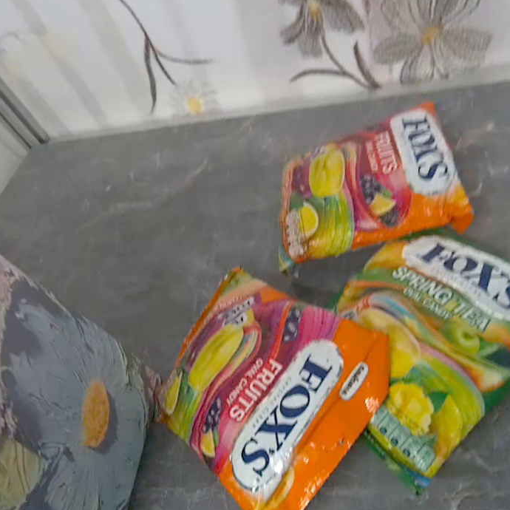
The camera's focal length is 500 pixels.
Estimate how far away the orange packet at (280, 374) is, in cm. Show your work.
Physical span ≈ 12.2 cm
Opposite edges: (216, 473), (323, 309)
Apparent span = sqrt((323 - 216)^2 + (473 - 309)^2) = 196 px
Distance from the camera = focal length * physical span / apparent span = 500 * 12.2 / 196 = 31.1 cm
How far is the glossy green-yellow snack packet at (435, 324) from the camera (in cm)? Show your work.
Physical span ≈ 12.2 cm
Opposite edges: (372, 257), (503, 396)
Apparent span = sqrt((503 - 372)^2 + (396 - 257)^2) = 191 px
Distance from the camera = focal length * physical span / apparent span = 500 * 12.2 / 191 = 31.9 cm
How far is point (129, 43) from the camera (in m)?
0.58
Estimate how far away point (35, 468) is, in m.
0.24
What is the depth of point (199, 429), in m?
0.34
